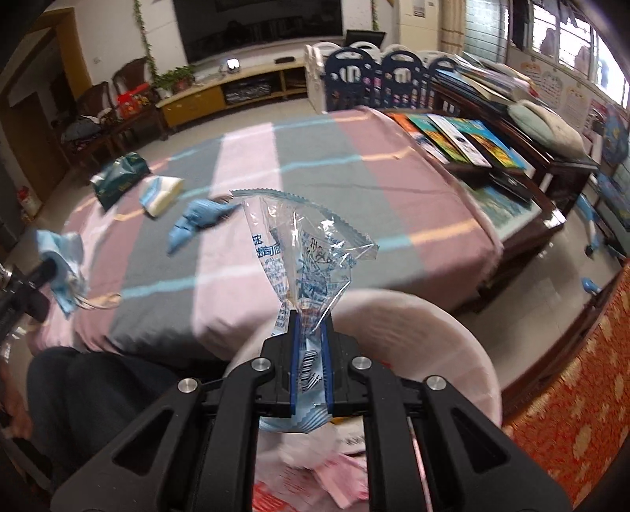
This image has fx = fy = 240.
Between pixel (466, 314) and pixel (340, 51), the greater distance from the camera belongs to pixel (340, 51).
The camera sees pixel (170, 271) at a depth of 30.6 cm.
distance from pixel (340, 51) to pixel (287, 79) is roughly 98.4 cm
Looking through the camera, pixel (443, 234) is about 30.2 cm away.
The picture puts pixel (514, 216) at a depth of 31.9 cm.
